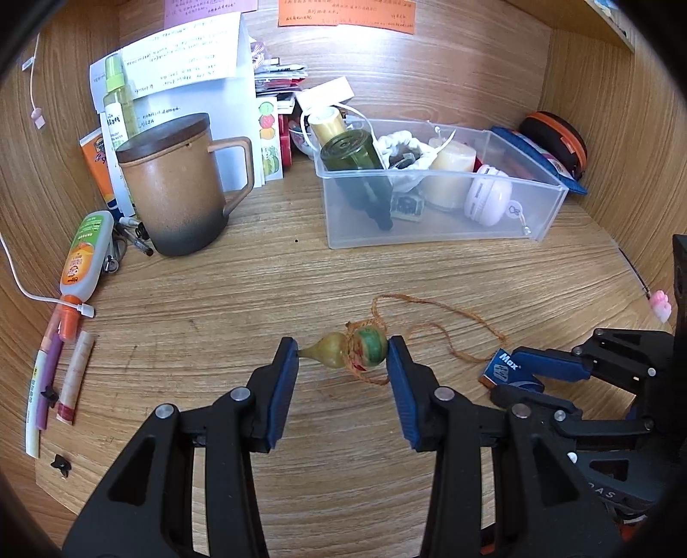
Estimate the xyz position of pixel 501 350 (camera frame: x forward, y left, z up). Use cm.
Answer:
(14.9, -10.6, -4.9)

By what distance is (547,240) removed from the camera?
0.25m

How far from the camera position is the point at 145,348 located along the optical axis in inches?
5.93

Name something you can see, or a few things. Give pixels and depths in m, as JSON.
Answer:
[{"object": "gourd charm", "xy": [347, 349], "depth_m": 0.112}]

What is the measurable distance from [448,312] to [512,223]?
134 millimetres

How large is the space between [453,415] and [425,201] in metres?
0.17

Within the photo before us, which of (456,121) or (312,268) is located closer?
(312,268)

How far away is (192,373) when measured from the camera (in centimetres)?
14.4

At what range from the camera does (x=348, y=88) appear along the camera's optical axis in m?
0.28

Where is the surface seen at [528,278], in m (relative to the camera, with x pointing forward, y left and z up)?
(0.208, -0.177, -0.001)

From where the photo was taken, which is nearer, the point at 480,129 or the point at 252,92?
the point at 252,92

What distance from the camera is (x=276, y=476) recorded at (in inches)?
4.21

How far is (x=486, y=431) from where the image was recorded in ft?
0.20

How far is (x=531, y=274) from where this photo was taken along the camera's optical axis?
8.33 inches

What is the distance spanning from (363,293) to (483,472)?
15.0 centimetres

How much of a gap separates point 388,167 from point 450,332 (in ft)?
0.49

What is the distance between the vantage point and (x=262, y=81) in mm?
223

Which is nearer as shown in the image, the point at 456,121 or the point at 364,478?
the point at 364,478
